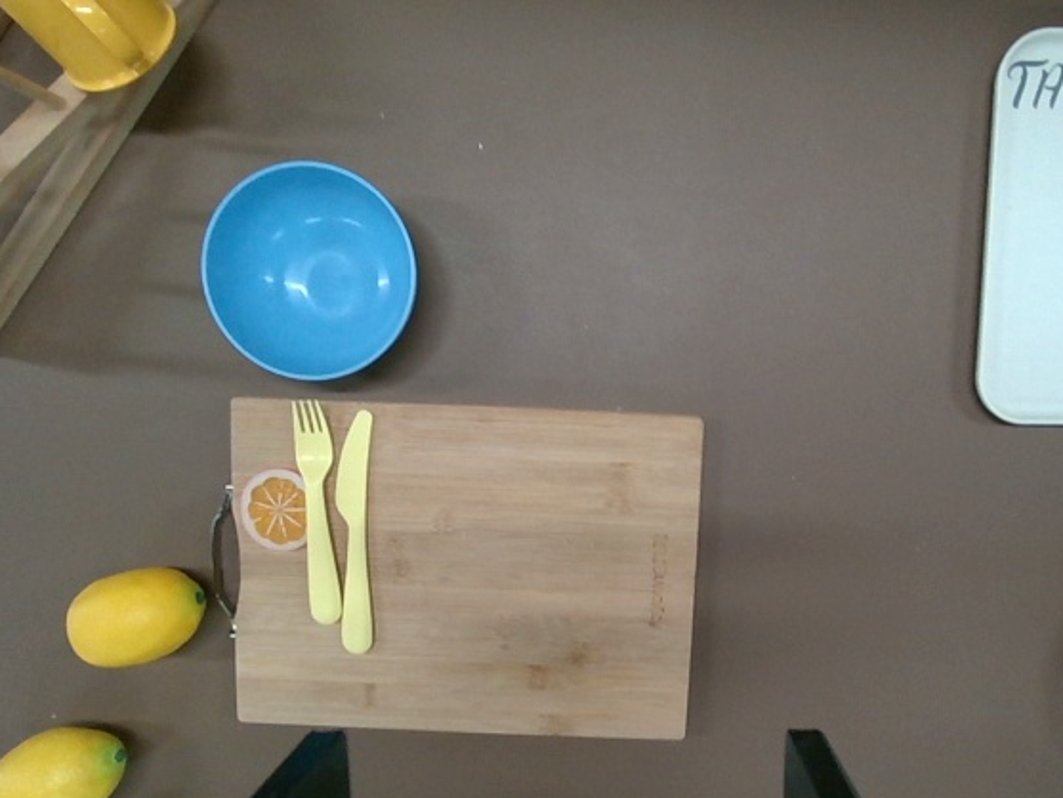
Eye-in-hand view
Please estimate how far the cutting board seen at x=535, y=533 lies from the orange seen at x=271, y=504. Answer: 18.3 centimetres
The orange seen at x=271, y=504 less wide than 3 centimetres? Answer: no
